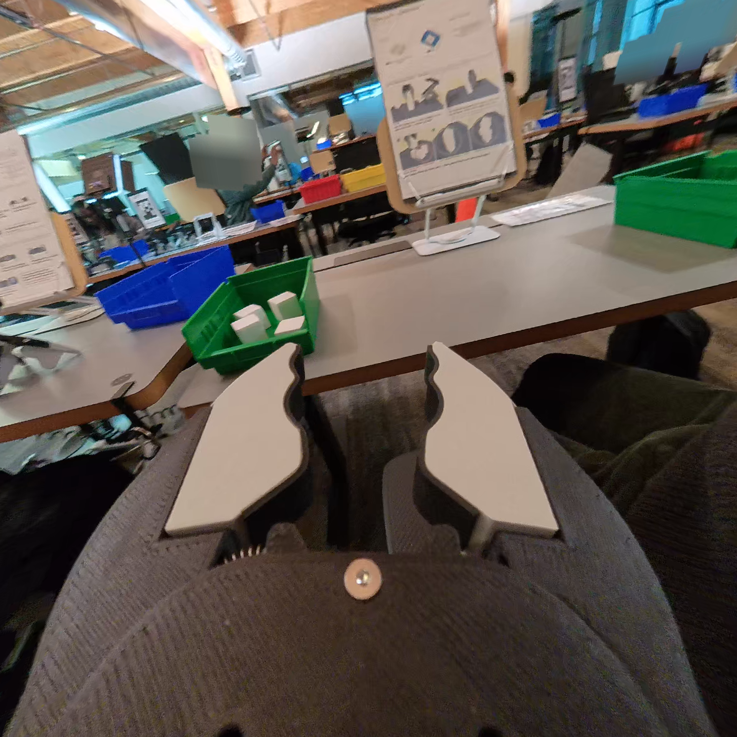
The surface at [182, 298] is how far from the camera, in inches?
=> 28 in
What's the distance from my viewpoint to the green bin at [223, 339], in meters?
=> 0.62 m
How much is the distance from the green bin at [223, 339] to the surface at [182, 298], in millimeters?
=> 193 mm
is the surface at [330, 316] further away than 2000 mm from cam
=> no
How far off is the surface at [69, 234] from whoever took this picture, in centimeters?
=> 87 cm
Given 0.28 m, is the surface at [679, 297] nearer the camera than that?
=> no
